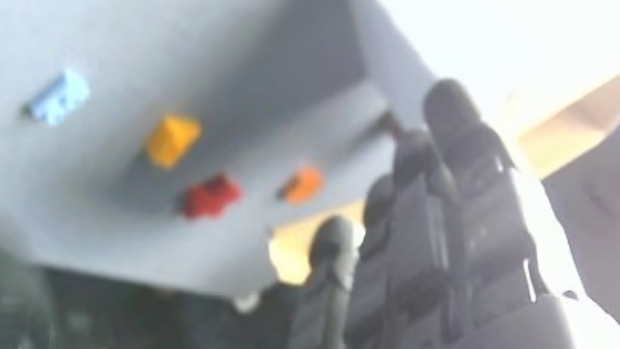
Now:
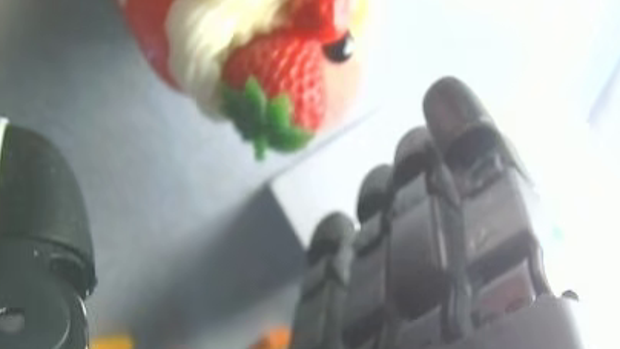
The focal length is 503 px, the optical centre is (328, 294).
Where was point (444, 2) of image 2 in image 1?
out of view
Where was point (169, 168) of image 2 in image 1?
out of view
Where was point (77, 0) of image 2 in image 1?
out of view
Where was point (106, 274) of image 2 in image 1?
[196, 19]
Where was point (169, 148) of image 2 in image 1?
out of view
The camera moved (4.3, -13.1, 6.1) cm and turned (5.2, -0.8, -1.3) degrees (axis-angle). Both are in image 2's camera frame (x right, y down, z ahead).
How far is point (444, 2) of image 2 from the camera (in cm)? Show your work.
In image 1: out of view, so can't triangulate
Estimated depth ≈ 21.3 cm
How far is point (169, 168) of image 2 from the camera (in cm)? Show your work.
In image 1: out of view, so can't triangulate
Estimated depth ≈ 21.6 cm
